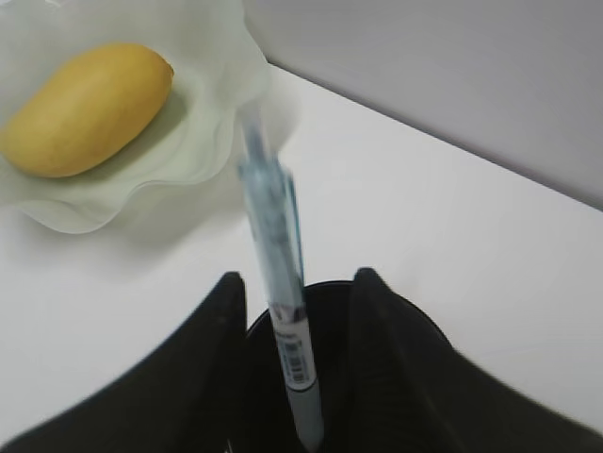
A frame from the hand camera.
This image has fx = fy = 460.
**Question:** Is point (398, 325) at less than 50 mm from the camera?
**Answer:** no

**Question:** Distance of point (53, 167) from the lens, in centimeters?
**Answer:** 29.0 cm

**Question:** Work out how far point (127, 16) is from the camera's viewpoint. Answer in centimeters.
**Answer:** 34.6 cm

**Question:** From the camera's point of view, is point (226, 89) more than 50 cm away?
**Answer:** no

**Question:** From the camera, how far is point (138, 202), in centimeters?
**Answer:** 30.3 cm

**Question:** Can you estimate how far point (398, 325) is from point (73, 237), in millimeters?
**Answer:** 263 mm

